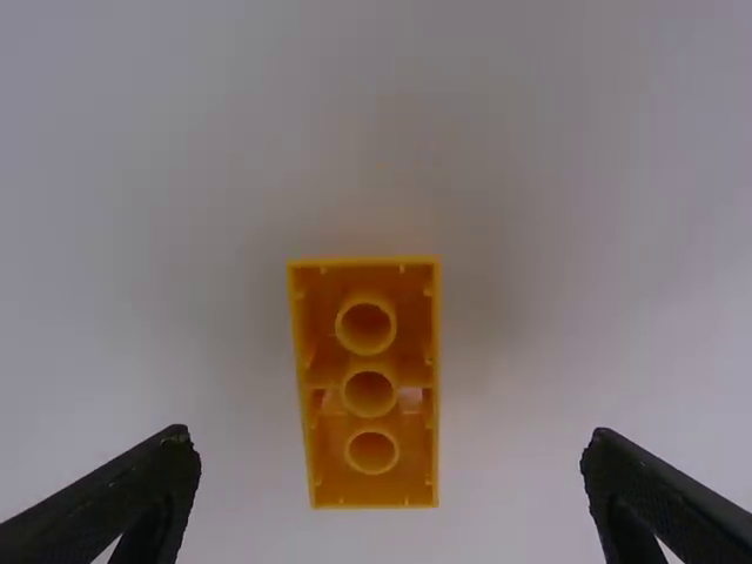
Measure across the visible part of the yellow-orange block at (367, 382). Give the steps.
True size ≈ 3.0 cm
Opposite edges: (299, 382), (437, 382)
Apparent size = 437 − 299 = 138 px
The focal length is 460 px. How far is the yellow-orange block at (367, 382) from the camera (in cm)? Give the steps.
Depth = focal length × true size ÷ apparent size = 460 × 3.0 ÷ 138 = 10.0 cm
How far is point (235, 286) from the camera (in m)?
0.120
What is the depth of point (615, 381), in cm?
12.6
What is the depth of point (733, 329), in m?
0.120
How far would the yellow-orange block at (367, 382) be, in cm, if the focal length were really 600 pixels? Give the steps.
Depth = focal length × true size ÷ apparent size = 600 × 3.0 ÷ 138 = 13.0 cm
